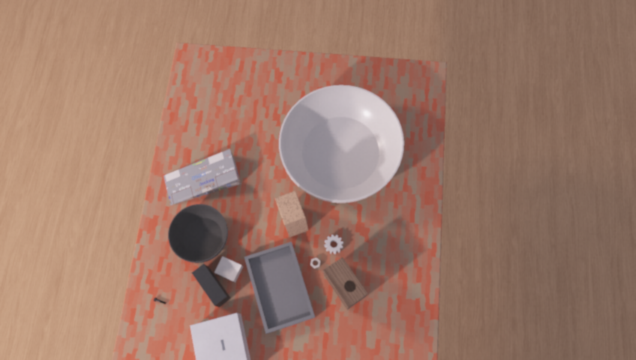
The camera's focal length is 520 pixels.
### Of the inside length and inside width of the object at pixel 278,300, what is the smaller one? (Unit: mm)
75

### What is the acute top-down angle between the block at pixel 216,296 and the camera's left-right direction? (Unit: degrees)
52

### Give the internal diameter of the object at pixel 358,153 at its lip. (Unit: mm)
215

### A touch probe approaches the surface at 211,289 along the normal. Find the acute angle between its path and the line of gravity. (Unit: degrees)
0

